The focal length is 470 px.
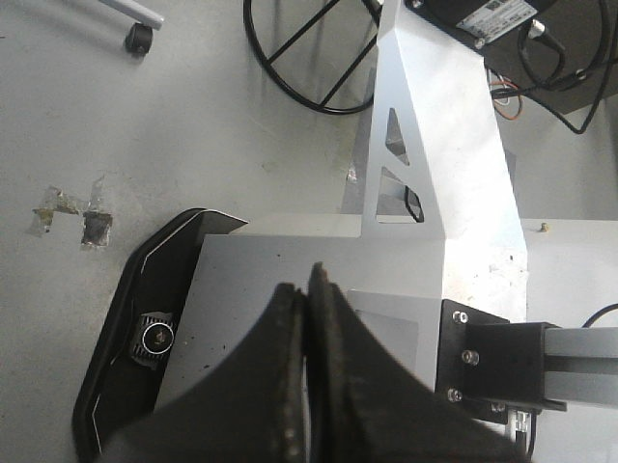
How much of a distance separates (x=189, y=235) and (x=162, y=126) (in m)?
0.302

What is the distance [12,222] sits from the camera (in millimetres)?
870

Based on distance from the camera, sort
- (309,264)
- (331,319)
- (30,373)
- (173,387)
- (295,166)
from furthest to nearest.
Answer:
(295,166) > (30,373) > (173,387) > (309,264) > (331,319)

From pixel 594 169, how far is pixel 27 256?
6.828ft

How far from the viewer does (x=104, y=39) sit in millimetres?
1039

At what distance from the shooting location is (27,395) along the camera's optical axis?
82.2 centimetres

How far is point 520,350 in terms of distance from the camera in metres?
0.283

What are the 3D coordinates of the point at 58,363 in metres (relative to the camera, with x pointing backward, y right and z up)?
(-0.858, -0.451, -0.275)

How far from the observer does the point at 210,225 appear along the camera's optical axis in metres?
0.930

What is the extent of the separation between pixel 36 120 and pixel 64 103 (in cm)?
6.4

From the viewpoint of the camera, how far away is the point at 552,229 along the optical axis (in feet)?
1.787

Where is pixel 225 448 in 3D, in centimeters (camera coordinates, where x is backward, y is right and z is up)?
(-5.3, -0.9, -2.7)

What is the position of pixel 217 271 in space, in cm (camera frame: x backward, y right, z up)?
(-77.3, -15.0, -10.0)

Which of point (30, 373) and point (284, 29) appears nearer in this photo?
point (30, 373)

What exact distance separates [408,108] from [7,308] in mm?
791

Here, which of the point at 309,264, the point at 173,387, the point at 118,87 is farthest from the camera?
the point at 118,87

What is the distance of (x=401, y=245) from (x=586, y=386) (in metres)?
0.278

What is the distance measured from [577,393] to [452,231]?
23.9 centimetres

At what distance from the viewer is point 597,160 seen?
2.050 m

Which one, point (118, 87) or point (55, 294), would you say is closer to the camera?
point (55, 294)

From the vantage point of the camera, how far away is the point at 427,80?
1.359 ft

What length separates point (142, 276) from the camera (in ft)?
2.782

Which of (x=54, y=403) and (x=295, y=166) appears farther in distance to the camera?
(x=295, y=166)
